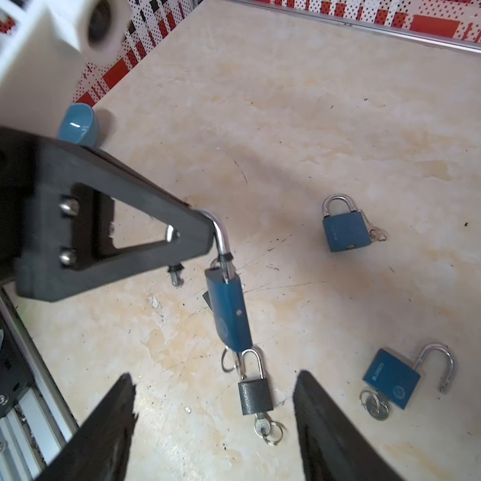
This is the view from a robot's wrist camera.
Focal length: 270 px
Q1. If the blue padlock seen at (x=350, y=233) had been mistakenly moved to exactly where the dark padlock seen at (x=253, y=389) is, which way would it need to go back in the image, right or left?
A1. right

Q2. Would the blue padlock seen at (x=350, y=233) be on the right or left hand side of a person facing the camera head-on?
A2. left

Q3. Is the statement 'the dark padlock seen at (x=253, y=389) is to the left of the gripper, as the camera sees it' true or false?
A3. false

